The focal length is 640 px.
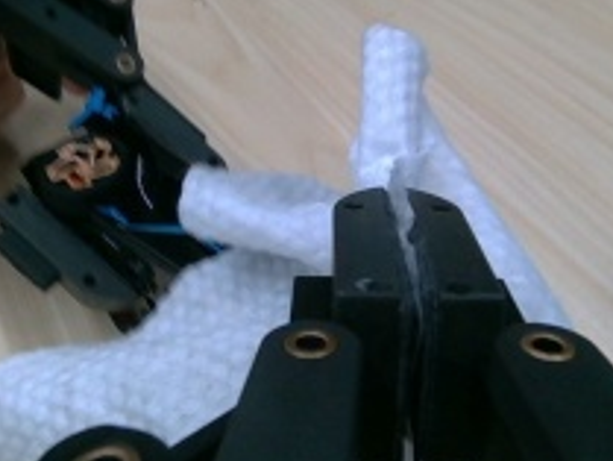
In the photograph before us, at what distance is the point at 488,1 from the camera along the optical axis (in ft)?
1.031

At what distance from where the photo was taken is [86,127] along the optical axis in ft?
0.555

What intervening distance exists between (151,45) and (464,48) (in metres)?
0.146

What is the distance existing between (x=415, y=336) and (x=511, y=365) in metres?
0.016

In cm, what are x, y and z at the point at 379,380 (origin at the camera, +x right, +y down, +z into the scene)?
(0.9, 1.7, 7.5)

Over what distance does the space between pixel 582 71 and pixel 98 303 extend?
0.226m

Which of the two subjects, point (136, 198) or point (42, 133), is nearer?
point (136, 198)

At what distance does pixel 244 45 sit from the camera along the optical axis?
29.4 centimetres

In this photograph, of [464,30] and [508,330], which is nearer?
[508,330]

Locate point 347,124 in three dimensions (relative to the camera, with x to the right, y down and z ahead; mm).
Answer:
(17, -43, 256)

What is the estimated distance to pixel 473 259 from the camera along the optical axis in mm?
81

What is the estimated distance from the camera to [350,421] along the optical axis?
0.057 m

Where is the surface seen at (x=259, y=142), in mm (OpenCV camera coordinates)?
(-18, -35, 250)

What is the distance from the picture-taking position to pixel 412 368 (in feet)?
0.262

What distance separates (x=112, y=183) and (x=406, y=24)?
19.3cm

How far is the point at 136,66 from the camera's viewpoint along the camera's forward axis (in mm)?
177

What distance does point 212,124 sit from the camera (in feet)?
0.845

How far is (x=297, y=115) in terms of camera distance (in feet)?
0.853

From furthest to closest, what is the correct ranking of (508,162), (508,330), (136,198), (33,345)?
(508,162), (33,345), (136,198), (508,330)

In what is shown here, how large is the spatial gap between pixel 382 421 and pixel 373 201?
3.5cm

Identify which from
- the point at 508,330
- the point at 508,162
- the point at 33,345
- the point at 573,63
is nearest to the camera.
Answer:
the point at 508,330

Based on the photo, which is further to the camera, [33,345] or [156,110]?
[33,345]

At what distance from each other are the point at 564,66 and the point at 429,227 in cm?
22.4
